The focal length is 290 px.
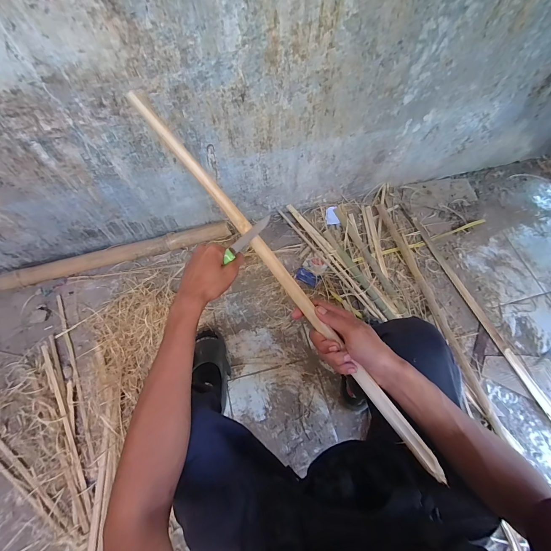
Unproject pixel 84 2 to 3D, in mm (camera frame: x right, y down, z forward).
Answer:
(-352, -503, 533)

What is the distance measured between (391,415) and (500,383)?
85.2 cm

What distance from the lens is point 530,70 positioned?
0.950 meters

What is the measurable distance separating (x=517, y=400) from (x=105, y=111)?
4.866 ft

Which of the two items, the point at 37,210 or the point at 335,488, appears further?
the point at 37,210

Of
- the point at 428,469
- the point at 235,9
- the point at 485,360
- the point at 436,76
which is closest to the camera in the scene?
the point at 428,469

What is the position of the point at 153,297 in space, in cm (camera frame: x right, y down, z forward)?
(-43.9, 7.8, 103.5)

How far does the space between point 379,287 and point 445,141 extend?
0.631 m

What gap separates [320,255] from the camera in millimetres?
1121

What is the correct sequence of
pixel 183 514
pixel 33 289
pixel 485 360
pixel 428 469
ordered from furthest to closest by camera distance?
pixel 33 289 > pixel 485 360 > pixel 183 514 > pixel 428 469

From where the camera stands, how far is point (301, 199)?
1.213 meters

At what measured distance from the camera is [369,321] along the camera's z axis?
0.980 meters

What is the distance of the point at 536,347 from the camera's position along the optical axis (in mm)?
1021

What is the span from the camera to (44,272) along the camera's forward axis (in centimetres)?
111.9

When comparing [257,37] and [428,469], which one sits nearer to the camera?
[428,469]

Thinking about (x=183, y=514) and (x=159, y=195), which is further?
(x=159, y=195)

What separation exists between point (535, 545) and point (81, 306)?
4.262 ft

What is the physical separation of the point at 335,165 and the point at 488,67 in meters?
0.529

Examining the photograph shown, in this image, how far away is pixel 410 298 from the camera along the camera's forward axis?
1.076 m

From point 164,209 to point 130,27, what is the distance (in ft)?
1.845

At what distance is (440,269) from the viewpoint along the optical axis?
1.130 m

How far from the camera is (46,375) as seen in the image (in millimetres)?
974

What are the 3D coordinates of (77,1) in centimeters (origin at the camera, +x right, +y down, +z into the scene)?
(-36.3, -50.2, 52.9)
